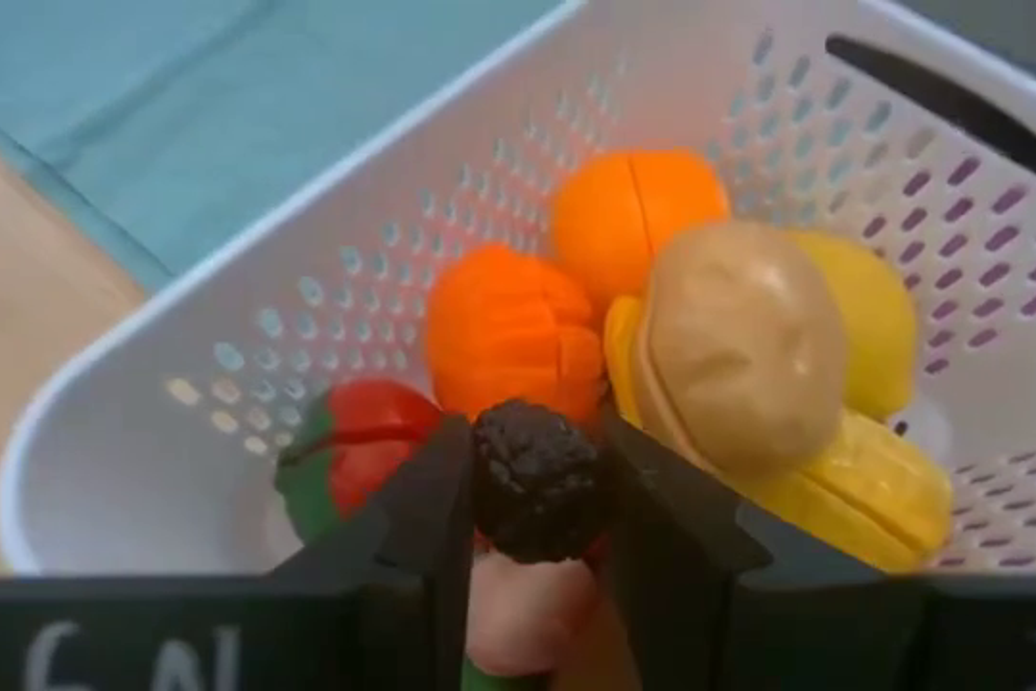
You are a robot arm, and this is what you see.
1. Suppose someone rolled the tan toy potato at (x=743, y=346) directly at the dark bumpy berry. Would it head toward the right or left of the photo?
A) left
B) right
A
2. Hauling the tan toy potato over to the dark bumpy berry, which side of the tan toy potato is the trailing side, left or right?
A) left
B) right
B
